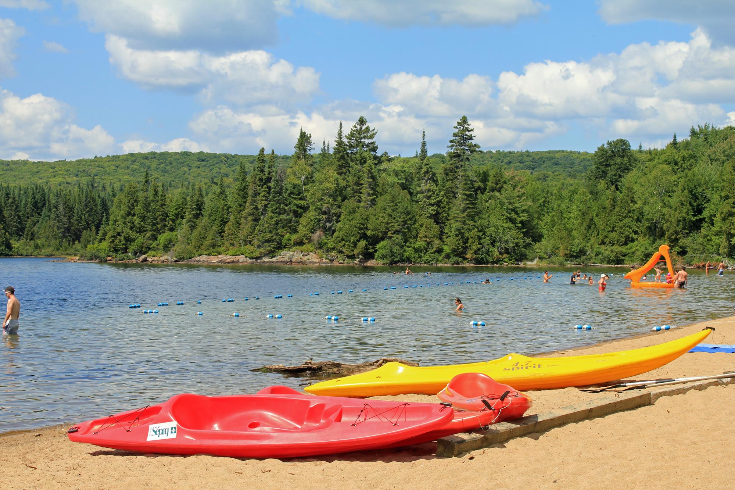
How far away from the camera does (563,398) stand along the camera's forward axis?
32.2 ft

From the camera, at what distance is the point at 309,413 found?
782 centimetres

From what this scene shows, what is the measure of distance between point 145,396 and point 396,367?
17.0 ft

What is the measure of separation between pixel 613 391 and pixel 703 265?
234 ft

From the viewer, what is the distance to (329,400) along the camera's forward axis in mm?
8031

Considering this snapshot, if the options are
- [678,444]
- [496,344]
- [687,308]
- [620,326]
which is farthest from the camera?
[687,308]

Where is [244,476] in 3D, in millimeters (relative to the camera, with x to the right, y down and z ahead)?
(-1391, 2623, 6586)

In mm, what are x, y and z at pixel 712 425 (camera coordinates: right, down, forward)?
(4670, 2441, 7867)

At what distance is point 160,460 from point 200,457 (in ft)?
1.67

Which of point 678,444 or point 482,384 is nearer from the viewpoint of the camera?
point 678,444

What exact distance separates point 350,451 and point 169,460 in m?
2.26

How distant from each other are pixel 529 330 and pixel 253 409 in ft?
52.1

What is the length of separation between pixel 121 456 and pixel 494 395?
199 inches

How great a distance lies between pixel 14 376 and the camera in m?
13.8

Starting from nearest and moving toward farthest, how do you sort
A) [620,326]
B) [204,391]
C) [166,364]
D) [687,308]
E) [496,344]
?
[204,391] → [166,364] → [496,344] → [620,326] → [687,308]

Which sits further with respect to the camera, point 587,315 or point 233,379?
point 587,315

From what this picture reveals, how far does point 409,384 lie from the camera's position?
11.0m

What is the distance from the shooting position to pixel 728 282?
45531mm

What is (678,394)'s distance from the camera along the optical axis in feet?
31.0

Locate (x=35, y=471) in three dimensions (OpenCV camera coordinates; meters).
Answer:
(-4.12, 2.81, 7.20)

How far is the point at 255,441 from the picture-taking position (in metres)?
7.16

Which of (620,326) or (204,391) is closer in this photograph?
(204,391)

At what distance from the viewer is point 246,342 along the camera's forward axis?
19.3 meters
